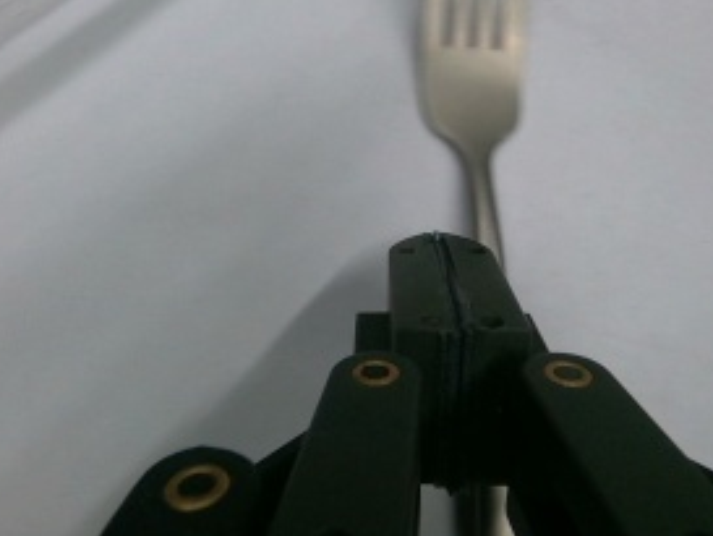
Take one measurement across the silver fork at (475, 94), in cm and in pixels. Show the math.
Real span ≈ 2.1 cm
Edges: (424, 91), (518, 97)
Apparent span = sqrt((518 - 424)^2 + (97 - 91)^2) = 94 px
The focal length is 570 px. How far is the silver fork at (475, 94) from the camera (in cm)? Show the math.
Depth = focal length * real span / apparent span = 570 * 2.1 / 94 = 12.7 cm
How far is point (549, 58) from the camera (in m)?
0.13
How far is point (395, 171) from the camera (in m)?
0.12
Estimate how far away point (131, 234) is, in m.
0.11
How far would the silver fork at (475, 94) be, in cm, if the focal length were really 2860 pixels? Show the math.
Depth = focal length * real span / apparent span = 2860 * 2.1 / 94 = 63.9 cm
